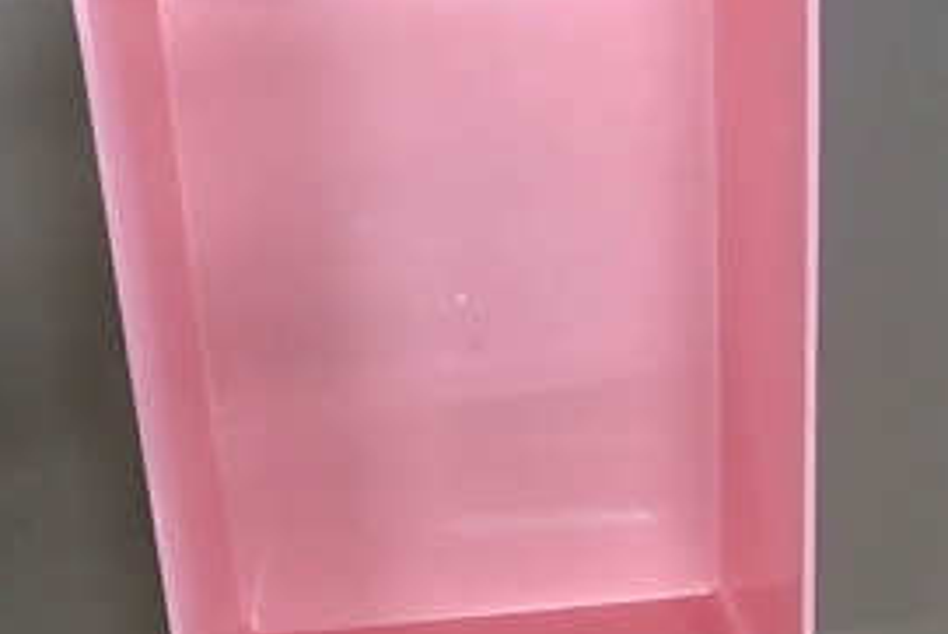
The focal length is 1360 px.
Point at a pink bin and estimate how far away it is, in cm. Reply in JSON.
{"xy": [463, 187], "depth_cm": 55.5}
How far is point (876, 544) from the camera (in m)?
0.61
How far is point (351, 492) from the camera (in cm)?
59.6
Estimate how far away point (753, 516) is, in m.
0.56
